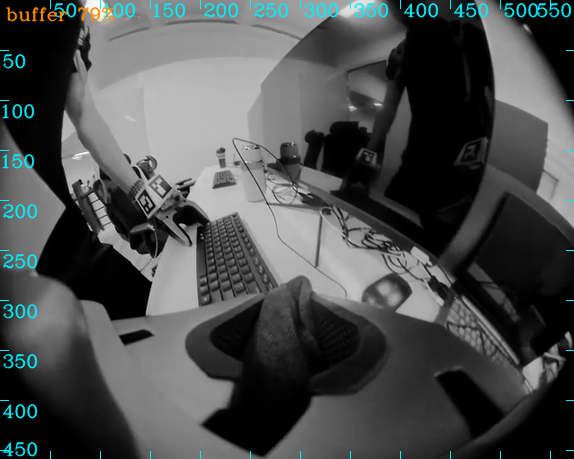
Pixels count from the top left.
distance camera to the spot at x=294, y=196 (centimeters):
56
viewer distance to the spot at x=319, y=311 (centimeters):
8
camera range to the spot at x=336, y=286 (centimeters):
22
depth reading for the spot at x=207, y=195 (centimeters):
62
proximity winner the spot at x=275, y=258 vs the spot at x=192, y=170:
spot at x=275, y=258
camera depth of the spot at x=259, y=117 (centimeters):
55
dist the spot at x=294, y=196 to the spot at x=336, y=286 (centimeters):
42
